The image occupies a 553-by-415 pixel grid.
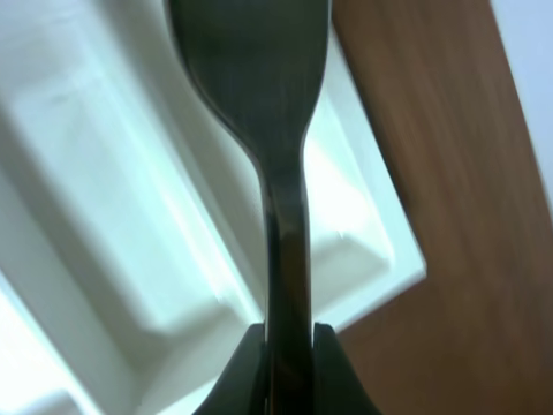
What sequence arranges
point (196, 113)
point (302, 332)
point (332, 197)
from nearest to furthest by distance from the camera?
point (302, 332) → point (196, 113) → point (332, 197)

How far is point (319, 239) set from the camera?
0.917 feet

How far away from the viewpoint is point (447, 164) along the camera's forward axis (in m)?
0.320

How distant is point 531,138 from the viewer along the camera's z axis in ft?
1.127

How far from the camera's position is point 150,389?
0.235m

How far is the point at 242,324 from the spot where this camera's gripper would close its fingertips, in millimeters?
163

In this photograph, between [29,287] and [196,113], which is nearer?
[29,287]

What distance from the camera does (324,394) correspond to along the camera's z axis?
0.061 meters

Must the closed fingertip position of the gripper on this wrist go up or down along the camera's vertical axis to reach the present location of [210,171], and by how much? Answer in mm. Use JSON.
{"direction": "up", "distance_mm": 59}

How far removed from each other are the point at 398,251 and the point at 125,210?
18.3cm

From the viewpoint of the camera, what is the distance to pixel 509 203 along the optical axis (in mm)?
343

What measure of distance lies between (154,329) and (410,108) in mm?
257

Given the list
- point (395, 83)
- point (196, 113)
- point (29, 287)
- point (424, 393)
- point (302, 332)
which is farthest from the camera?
point (424, 393)

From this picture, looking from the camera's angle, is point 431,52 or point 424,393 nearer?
point 431,52

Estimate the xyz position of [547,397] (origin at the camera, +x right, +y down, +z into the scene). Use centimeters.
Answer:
(28.1, 19.6, 37.6)

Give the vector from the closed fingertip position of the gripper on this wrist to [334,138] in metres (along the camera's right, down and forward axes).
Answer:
(0.035, -0.078, 0.144)

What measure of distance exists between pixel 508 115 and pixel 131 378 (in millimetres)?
374

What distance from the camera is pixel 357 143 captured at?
9.44 inches

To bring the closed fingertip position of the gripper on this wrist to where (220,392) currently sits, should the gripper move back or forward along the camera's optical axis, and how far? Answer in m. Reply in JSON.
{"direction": "back", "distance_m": 0.034}

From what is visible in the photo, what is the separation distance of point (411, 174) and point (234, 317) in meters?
0.183

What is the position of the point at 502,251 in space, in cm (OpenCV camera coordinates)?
(21.4, 4.2, 34.5)

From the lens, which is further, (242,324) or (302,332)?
(242,324)

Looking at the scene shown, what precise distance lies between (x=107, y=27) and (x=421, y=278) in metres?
0.299

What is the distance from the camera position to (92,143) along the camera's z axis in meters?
0.231

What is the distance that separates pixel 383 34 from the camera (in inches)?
11.57

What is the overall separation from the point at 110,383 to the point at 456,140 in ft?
1.047

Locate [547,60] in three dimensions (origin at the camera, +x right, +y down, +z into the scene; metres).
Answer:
(0.222, -0.120, 0.297)
